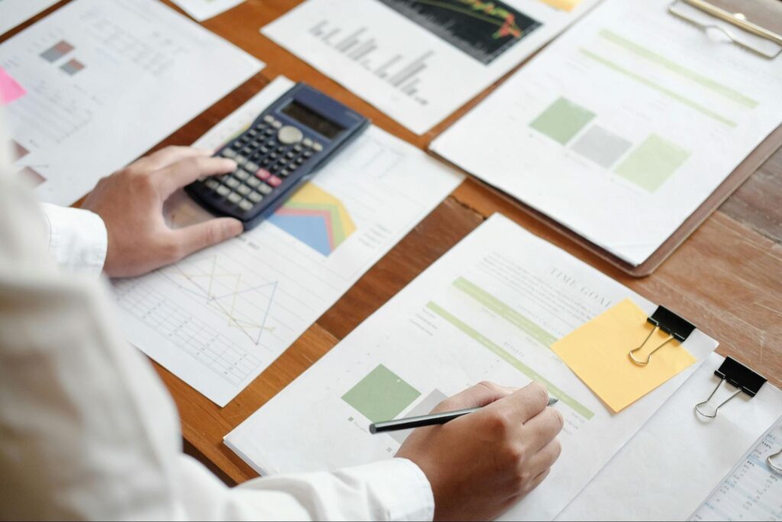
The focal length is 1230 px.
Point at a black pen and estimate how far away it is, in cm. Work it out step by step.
Pixel: (427, 419)
Edges: (369, 429), (558, 399)
Size in the image = sqrt((558 - 369)^2 + (429 - 399)^2) = 191 px
Physical size ≈ 12.3 cm
Depth = focal length * physical size / size in the image = 1230 * 12.3 / 191 = 79.2 cm
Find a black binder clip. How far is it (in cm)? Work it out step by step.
Pixel: (667, 327)
Edges: (631, 360), (681, 318)
Size in the image = sqrt((681 - 631)^2 + (360 - 318)^2) = 65 px
Physical size ≈ 4.5 cm
Depth = focal length * physical size / size in the image = 1230 * 4.5 / 65 = 85.2 cm
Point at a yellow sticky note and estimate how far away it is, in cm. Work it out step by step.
Pixel: (614, 360)
Edges: (551, 348), (693, 363)
Size in the image = sqrt((693 - 551)^2 + (363 - 348)^2) = 143 px
Physical size ≈ 9.8 cm
Depth = focal length * physical size / size in the image = 1230 * 9.8 / 143 = 84.3 cm
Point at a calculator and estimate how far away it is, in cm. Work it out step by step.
Pixel: (279, 155)
Edges: (208, 209), (343, 105)
Size in the image = sqrt((343 - 208)^2 + (209 - 105)^2) = 170 px
Physical size ≈ 13.2 cm
Depth = focal length * physical size / size in the image = 1230 * 13.2 / 170 = 95.5 cm
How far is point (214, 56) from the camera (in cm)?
105.9
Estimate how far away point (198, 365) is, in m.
0.86
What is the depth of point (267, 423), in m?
0.82
